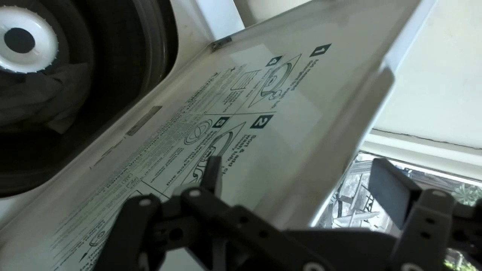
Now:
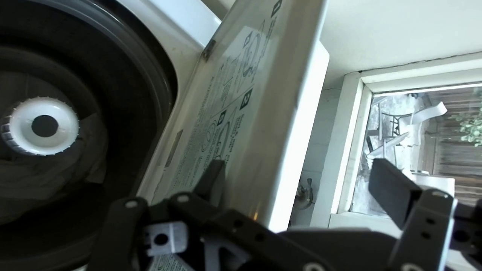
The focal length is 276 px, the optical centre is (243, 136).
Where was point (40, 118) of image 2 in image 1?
[18, 31]
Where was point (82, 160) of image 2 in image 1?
[52, 103]
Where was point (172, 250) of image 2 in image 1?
moved
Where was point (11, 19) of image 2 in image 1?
out of view
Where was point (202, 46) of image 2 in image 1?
[215, 37]
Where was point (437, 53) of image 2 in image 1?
[431, 134]
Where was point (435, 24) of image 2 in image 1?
[438, 104]
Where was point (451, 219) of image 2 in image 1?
on the gripper
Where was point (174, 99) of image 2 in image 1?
[166, 74]
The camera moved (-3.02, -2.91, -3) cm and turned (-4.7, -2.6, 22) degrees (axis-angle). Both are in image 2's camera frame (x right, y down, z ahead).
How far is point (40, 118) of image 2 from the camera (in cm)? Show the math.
Match in image 1: (18, 31)
Lens distortion: small
Without the rotation = (18, 31) rotated by (4.7, 2.6, -22) degrees = (7, 99)
Shift in x = 7 − 40 = -33 px
Pixels from centre = 7 − 243 = -236 px
Depth = (focal length × move right − pixels from centre × move ahead) ÷ shift = (276 × (-3.02) − (-236) × (-3)) ÷ (-33) = (-833.52 − 708) ÷ (-33) = -1541.52 ÷ (-33) = 46.7 cm
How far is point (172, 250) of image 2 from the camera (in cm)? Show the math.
Match in image 1: it moved, so can't triangulate
Depth by eye ≈ 11.0 cm
